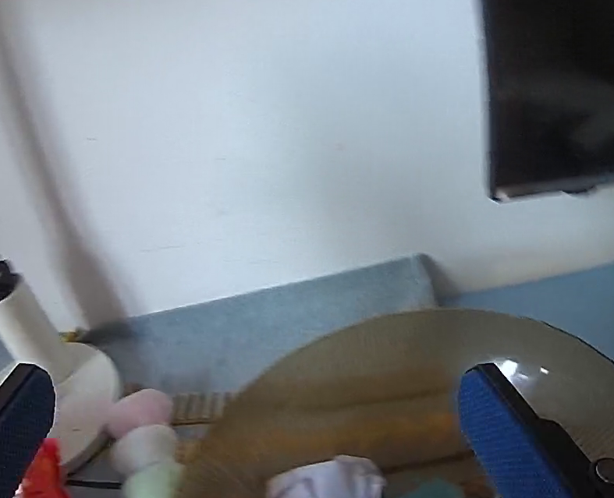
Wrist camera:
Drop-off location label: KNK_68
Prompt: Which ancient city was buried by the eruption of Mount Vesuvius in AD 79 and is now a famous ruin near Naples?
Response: Pompeii

Prompt: Pixel (136, 395) or pixel (85, 301): which one is farther away from the camera?
Response: pixel (85, 301)

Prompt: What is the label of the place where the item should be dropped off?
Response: The drop-off location label is KNK_68.

Prompt: If you stretched a string from the pastel plush stick at (146, 449) straight to pixel (407, 117), how long would it be (centimeters)?
Response: roughly 31.6 centimetres

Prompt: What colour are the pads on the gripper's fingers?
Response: The pads on the gripper's fingers are dark blue.

Prompt: Tell me the distance from the camera to pixel (64, 432). (Unit: centimeters)
Response: roughly 35.9 centimetres

Prompt: Which one is less deep in the scene, pixel (22, 264) or the pastel plush stick at (146, 449)?
Response: the pastel plush stick at (146, 449)

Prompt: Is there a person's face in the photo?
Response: No, there is no person's face in the photo.

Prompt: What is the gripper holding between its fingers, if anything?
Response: Nothing that can be seen.

